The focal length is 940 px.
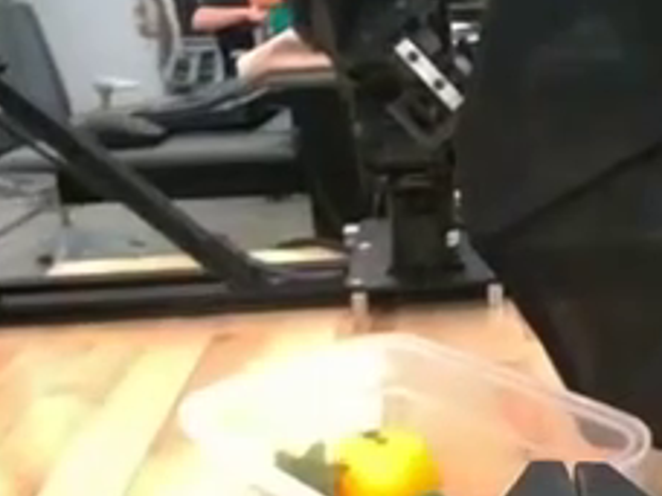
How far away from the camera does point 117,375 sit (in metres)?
0.684

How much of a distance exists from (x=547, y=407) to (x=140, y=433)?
0.306 m

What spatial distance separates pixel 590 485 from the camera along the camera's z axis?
94mm

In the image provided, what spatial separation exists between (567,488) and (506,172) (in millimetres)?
362

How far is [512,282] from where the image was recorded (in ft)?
1.523

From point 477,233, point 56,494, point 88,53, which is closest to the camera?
point 477,233

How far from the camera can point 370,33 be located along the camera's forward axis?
0.506m

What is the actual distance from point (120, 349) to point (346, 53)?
33.0cm

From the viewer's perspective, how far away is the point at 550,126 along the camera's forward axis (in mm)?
417

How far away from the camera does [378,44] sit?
1.668 ft

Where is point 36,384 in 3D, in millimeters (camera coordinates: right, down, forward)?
(-199, 96, 688)

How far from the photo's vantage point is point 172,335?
0.757m

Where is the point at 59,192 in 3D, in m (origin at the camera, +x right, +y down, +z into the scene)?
(-0.232, -0.046, 0.890)

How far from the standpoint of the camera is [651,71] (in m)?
0.365

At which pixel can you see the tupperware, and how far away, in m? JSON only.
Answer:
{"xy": [431, 427], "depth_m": 0.430}

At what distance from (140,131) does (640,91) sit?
904mm

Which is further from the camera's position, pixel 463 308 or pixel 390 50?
pixel 463 308

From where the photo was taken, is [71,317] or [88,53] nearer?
[71,317]
